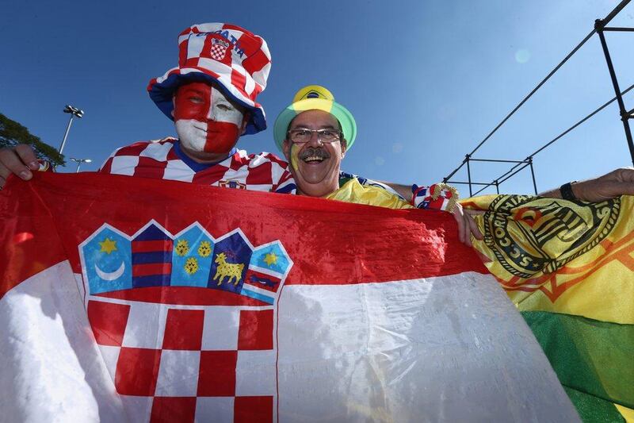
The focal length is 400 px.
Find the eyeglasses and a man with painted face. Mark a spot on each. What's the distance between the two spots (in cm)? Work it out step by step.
Eyeglasses: pixel (320, 135), depth ≈ 116.1 cm
Man with painted face: pixel (210, 114), depth ≈ 118.6 cm
Gap across the image ≈ 33.1 cm
Depth gap = 118.6 - 116.1 = 2.5 cm
Total distance = sqrt(gap across the image^2 + depth gap^2) = sqrt(33.1^2 + 2.5^2) = 33.2 cm
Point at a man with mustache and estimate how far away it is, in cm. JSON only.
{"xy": [326, 151], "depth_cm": 113.2}
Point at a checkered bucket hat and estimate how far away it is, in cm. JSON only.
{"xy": [219, 67], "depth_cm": 122.1}
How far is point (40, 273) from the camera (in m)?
0.724
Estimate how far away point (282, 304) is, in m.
0.797
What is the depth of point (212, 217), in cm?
84.8
